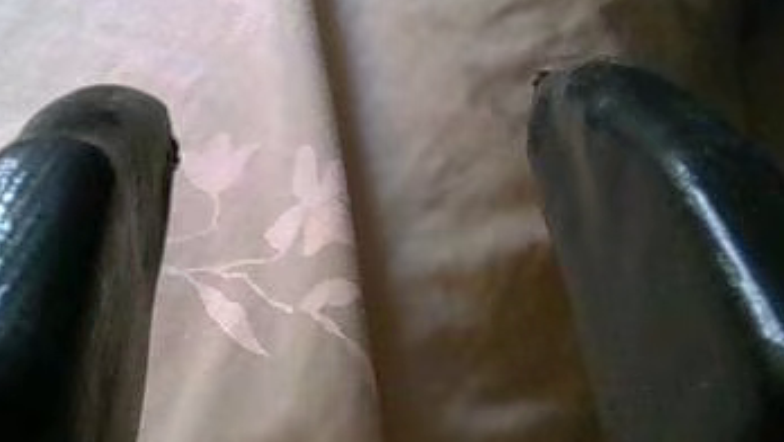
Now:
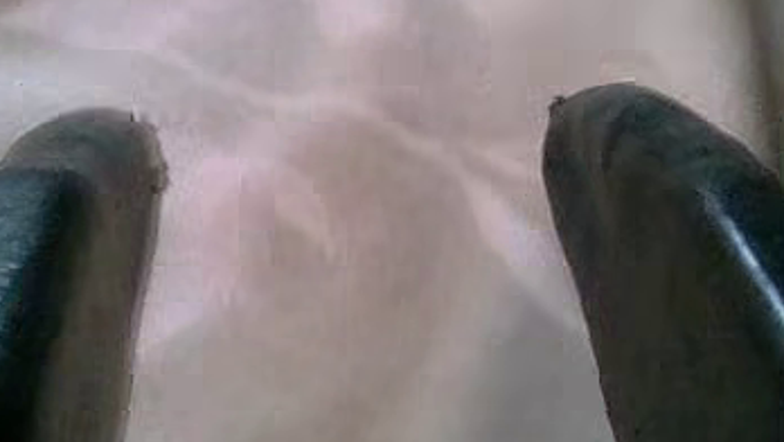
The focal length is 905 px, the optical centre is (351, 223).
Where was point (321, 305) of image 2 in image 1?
hidden
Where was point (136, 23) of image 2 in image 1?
out of view
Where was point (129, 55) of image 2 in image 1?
out of view
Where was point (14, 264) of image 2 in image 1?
on the gripper
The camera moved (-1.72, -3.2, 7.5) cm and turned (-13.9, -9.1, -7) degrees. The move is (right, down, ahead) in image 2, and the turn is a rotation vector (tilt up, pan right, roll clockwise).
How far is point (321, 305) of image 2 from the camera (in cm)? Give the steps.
Match in image 1: hidden, so can't triangulate
Depth: about 13.7 cm
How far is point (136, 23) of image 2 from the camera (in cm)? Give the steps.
Match in image 1: out of view, so can't triangulate
Depth: about 17.7 cm
